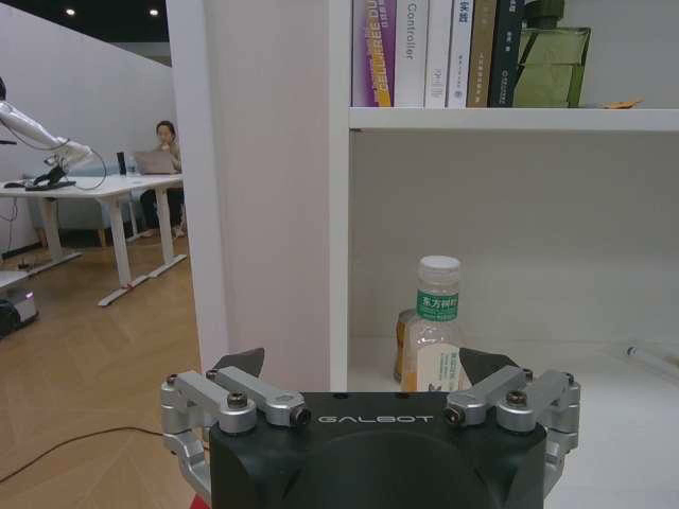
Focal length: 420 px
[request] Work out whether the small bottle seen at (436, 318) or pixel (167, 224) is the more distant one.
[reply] Pixel (167, 224)
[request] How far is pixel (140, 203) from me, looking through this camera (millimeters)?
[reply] Approx. 4253 millimeters
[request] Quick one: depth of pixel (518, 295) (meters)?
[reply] Approx. 0.669 meters
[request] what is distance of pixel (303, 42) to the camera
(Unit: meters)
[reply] Approx. 0.582 meters
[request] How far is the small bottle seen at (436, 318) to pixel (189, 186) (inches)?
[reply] Approx. 17.2 inches
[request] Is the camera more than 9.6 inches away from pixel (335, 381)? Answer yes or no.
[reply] Yes
